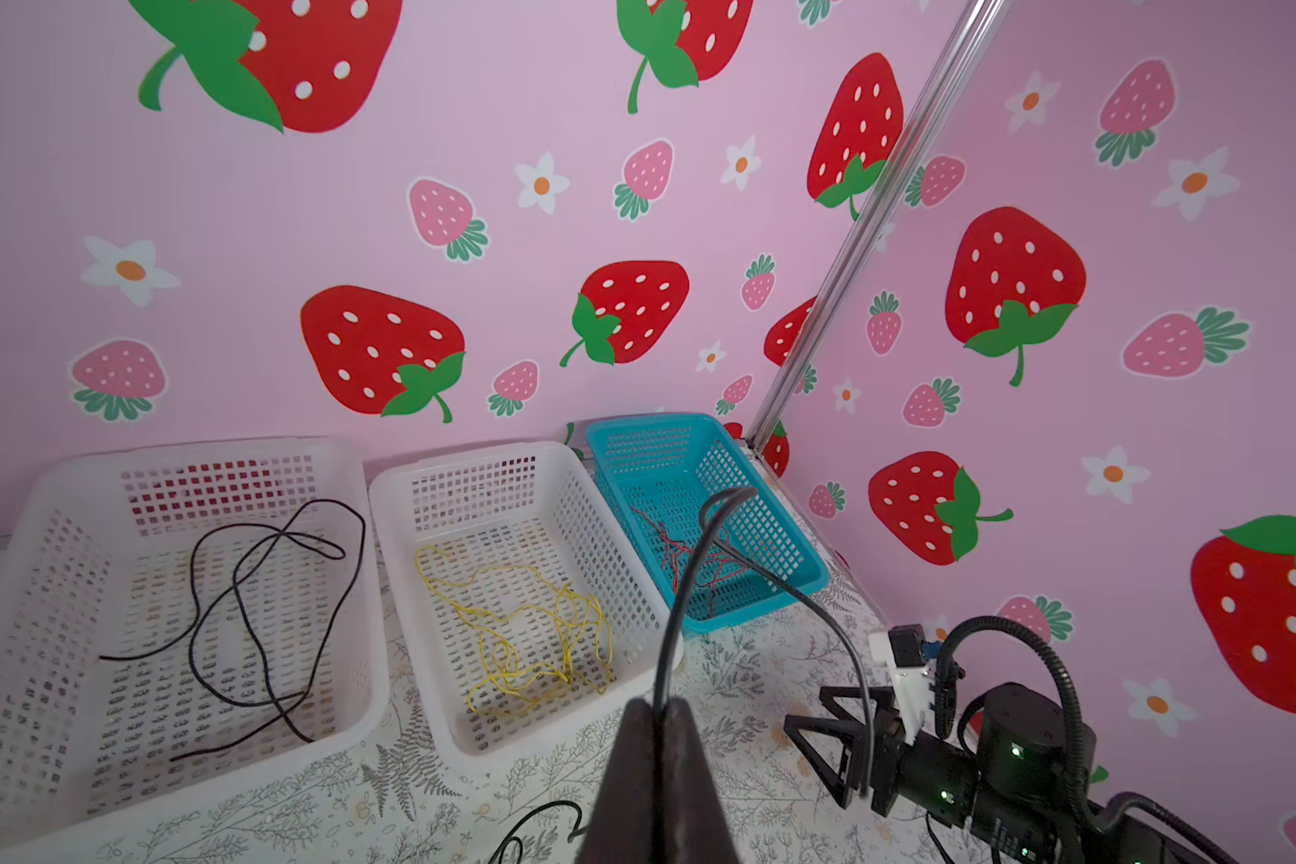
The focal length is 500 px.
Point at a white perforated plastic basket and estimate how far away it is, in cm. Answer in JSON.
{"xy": [509, 505], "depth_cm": 72.2}
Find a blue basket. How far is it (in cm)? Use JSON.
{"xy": [667, 459], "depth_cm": 89.5}
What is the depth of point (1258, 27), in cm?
48.0
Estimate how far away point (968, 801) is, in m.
0.414
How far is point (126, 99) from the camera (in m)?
0.392
